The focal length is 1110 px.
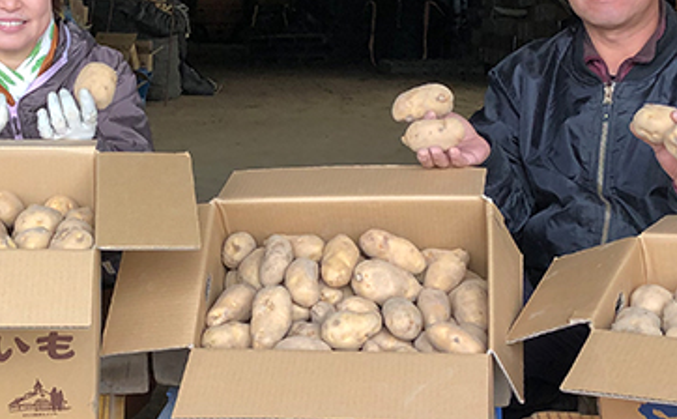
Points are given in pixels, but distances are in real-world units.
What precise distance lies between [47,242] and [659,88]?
1.11 m

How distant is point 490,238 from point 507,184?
20.0 inches

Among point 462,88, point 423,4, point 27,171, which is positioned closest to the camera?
point 27,171

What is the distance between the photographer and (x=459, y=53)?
40.1 feet

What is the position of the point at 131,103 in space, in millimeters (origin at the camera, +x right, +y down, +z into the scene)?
(-408, -209, 2185)

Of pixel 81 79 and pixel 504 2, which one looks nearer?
pixel 81 79

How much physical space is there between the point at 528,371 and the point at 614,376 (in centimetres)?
81

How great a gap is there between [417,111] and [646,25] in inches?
18.2

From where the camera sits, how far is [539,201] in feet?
6.87

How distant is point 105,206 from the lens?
147 centimetres

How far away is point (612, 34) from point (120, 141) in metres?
0.94

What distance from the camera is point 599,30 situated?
2020 mm

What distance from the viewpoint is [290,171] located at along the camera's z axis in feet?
6.14

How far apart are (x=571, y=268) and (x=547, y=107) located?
59 centimetres

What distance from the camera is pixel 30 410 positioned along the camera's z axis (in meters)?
1.41

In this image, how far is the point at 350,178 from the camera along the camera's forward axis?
1.80m

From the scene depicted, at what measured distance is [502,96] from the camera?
84.4 inches

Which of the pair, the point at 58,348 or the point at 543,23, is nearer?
the point at 58,348

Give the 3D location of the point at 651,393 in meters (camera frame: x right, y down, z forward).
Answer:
(0.35, 0.21, 1.23)

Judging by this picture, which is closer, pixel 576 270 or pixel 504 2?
pixel 576 270

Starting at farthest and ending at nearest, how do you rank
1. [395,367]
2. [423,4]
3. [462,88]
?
[423,4] > [462,88] > [395,367]

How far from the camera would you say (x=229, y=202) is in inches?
68.8

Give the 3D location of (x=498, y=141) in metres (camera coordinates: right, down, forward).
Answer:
(0.31, -0.13, 2.11)
